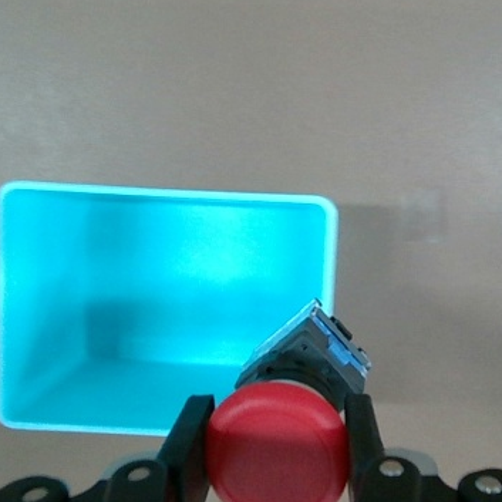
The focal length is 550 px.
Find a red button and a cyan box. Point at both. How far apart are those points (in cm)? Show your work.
Red button: pixel (276, 440), depth ≈ 13.1 cm
Cyan box: pixel (141, 296), depth ≈ 30.1 cm
Gap across the image ≈ 8.6 cm
Depth gap = 30.1 - 13.1 = 17.0 cm
Straight-line distance = sqrt(gap across the image^2 + depth gap^2) = sqrt(8.6^2 + 17.0^2) = 19.1 cm
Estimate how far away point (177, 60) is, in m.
0.29
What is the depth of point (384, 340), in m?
0.30
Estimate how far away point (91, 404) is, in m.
0.26
